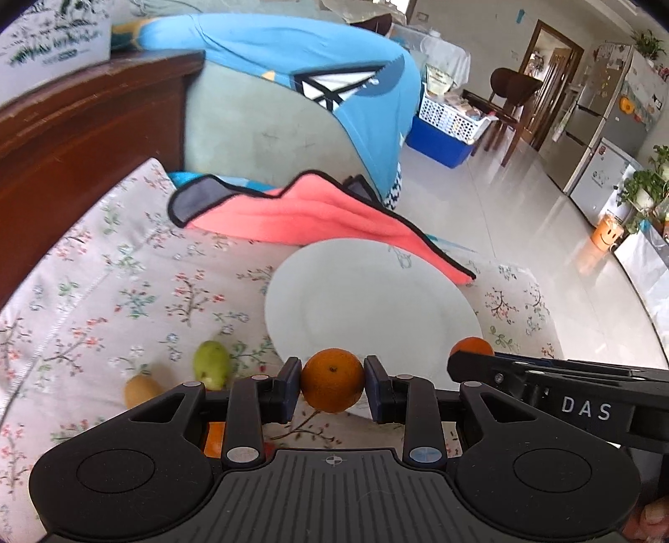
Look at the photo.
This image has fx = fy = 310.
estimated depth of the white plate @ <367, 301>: 299 millimeters
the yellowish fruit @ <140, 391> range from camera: 170 millimeters
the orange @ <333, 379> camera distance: 138 millimeters
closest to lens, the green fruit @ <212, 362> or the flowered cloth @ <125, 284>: the green fruit
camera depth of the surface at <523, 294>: 384 millimeters
